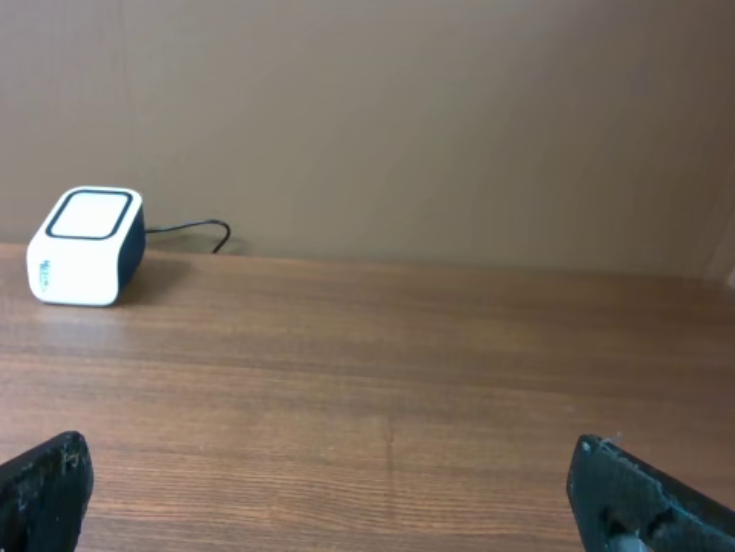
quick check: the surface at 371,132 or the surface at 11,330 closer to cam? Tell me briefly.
The surface at 11,330 is the nearer one.
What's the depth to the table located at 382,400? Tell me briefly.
About 39.6 cm from the camera.
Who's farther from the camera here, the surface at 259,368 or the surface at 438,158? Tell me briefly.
The surface at 438,158, by depth.
